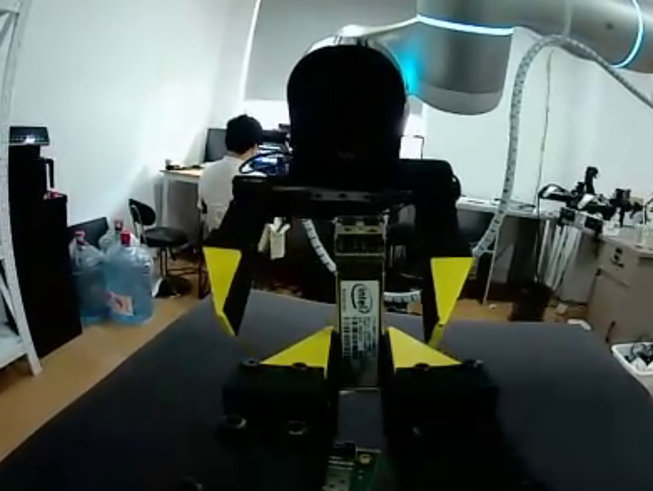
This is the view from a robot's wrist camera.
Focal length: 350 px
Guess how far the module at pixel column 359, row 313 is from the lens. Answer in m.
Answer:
0.12 m
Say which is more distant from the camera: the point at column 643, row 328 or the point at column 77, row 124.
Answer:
The point at column 77, row 124
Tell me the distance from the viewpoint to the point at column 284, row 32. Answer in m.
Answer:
2.75 m
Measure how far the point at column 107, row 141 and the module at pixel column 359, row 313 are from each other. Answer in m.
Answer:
2.46 m
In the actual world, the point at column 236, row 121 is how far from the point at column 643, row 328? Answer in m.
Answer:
2.63 m
